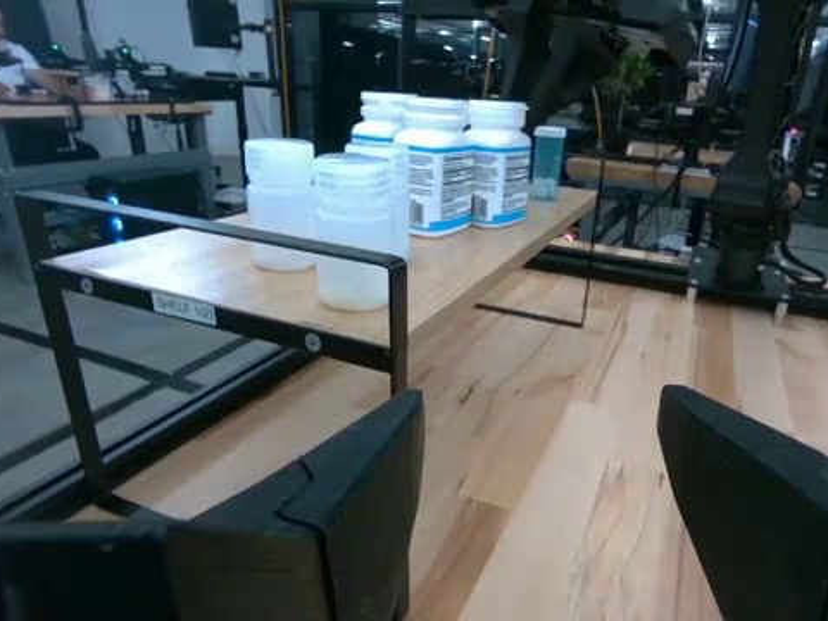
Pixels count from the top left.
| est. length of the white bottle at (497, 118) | 8 centimeters. |
